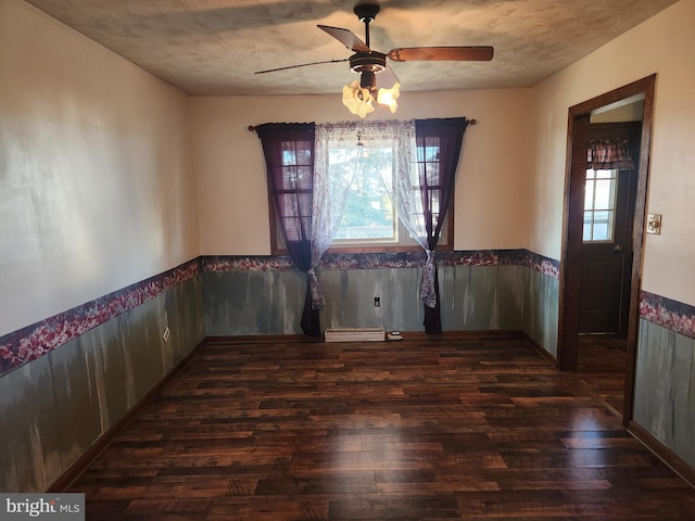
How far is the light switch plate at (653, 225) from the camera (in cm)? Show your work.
Edge pixels: (654, 213), (654, 234)
True span ≈ 12.2 cm
Span in the image = 234 − 213 = 21 px
Focal length ≈ 410 px
Distance = focal length × true span / span in the image = 410 × 12.2 / 21 = 238.2 cm
